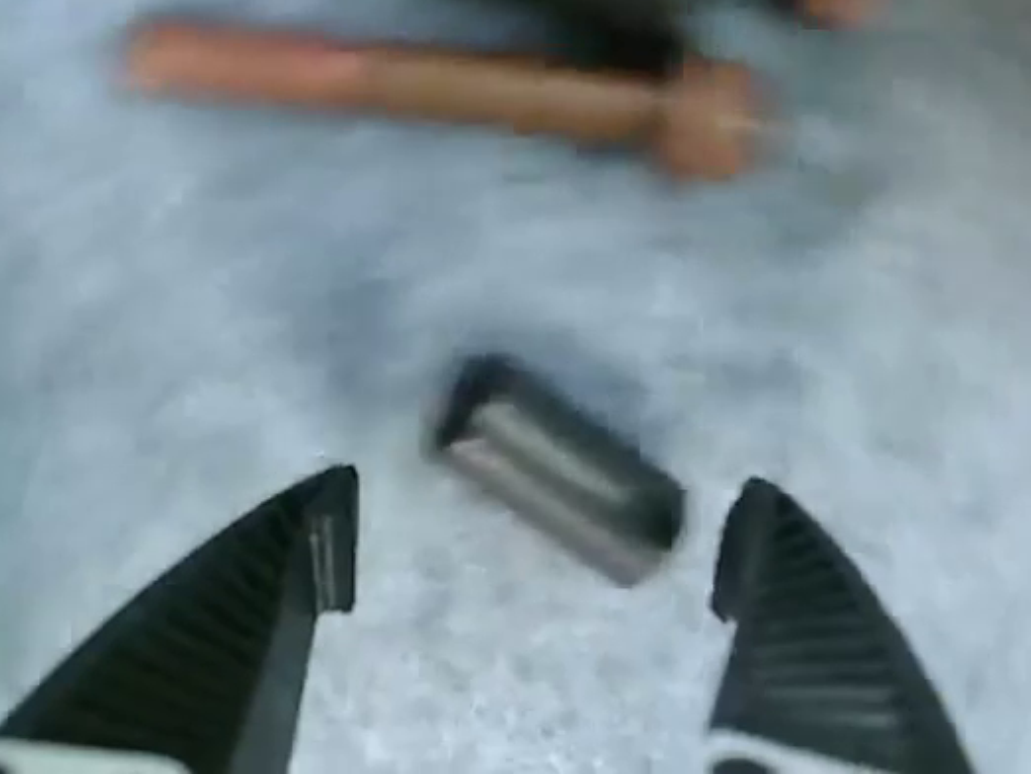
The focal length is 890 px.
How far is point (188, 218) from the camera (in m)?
0.122
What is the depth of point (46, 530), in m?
0.144
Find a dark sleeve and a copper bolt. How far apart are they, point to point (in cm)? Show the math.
Dark sleeve: at (557, 466), depth: about 12.4 cm
Copper bolt: at (433, 83), depth: about 11.1 cm
Difference in the image plane: about 5.3 cm
Depth difference = 12.4 - 11.1 = 1.3 cm
Total distance = sqrt(difference in the image plane^2 + depth difference^2) = sqrt(5.3^2 + 1.3^2) = 5.5 cm
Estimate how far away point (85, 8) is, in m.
0.112
